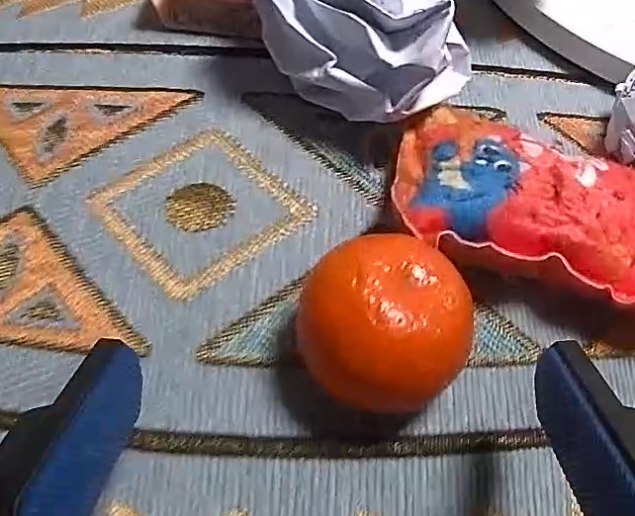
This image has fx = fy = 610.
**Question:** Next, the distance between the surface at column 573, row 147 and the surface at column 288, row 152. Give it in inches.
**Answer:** 3.7 inches

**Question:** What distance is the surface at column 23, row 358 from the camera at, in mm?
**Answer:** 136 millimetres

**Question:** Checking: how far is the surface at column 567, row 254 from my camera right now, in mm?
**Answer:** 145 millimetres

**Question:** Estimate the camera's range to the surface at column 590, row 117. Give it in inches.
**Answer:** 7.7 inches

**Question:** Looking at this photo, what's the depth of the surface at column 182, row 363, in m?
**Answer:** 0.141 metres

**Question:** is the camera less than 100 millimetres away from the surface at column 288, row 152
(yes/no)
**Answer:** no

